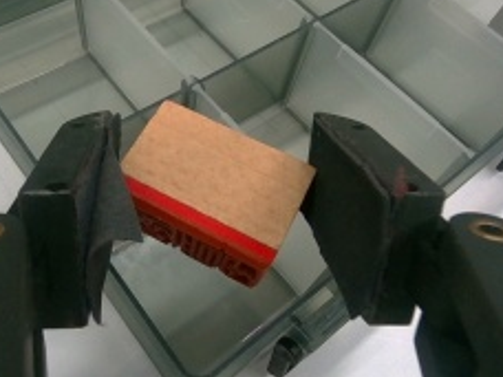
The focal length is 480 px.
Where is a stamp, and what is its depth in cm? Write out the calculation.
Position in the image: (212, 188)
Opposite edges: (124, 148), (288, 230)
Span in pixels = sqrt((288 - 124)**2 + (230 - 148)**2) = 183 px
Actual span ~ 3.8 cm
Distance from the camera = focal length * actual span / span in pixels = 480 * 3.8 / 183 = 10.0 cm
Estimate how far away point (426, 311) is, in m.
0.076
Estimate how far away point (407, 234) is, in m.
0.077
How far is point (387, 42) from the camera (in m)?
0.189
